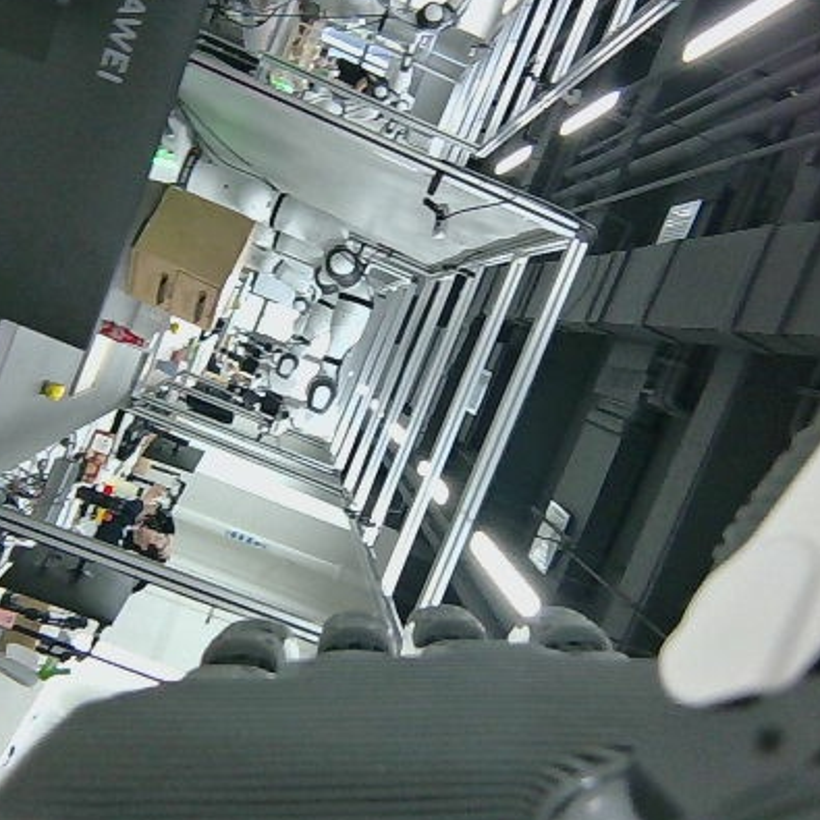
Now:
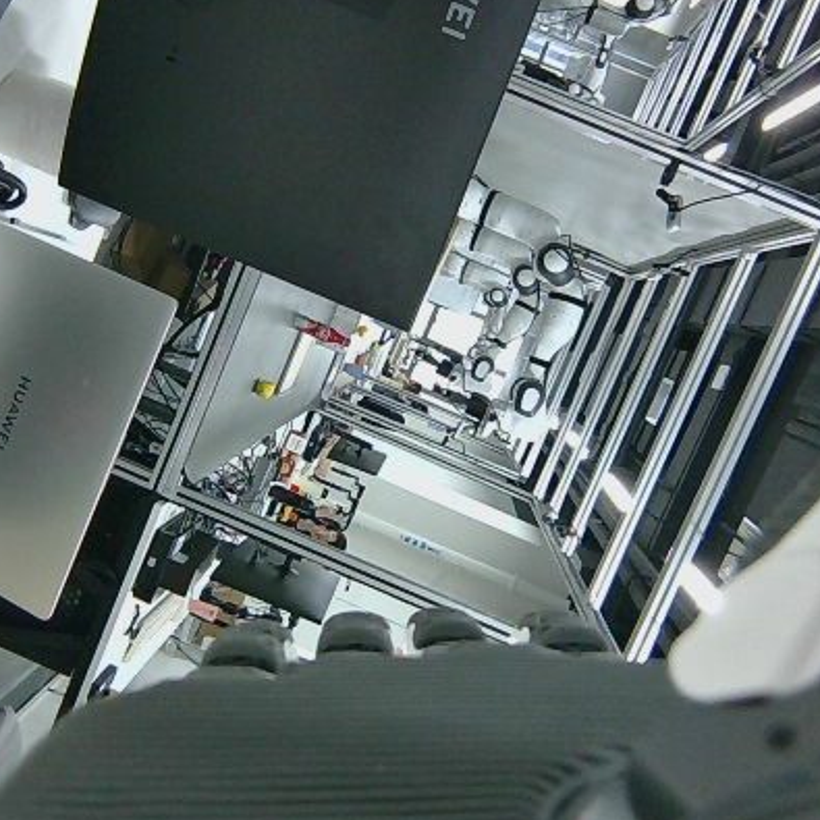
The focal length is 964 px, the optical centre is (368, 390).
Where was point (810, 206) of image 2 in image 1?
[562, 216]
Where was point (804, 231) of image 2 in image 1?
[559, 239]
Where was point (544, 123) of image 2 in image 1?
[321, 131]
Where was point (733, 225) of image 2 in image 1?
[505, 230]
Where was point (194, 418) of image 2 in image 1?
out of view
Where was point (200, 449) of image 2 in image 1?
out of view
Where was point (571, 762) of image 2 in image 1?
on the gripper
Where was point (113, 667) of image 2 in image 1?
out of view
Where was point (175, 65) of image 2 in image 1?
out of view
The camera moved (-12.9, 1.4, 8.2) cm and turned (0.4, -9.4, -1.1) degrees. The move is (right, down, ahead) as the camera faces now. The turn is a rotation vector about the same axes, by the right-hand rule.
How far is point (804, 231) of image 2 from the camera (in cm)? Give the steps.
In image 1: (559, 239)
Lens distortion: small
Without the rotation = (559, 239) rotated by (-0.4, 9.4, 1.1) degrees = (733, 244)
Disparity in x = 733 - 804 = -71 px
Pixels from centre = 733 - 368 = 365 px
Depth = (focal length * move right - pixels from centre * move ahead) / disparity = (964 * (-12.9) - 365 * 8.2) / (-71) = (-12435.6 - 2993) / (-71) = -15428.6 / (-71) = 217.3 cm
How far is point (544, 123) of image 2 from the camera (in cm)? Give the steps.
In image 1: (321, 131)
Lens distortion: small
Without the rotation = (321, 131) rotated by (-0.4, 9.4, 1.1) degrees = (485, 137)
Disparity in x = 485 - 544 = -59 px
Pixels from centre = 485 - 368 = 117 px
Depth = (focal length * move right - pixels from centre * move ahead) / disparity = (964 * (-12.9) - 117 * 8.2) / (-59) = (-12435.6 - 959.4) / (-59) = -13395 / (-59) = 227.0 cm
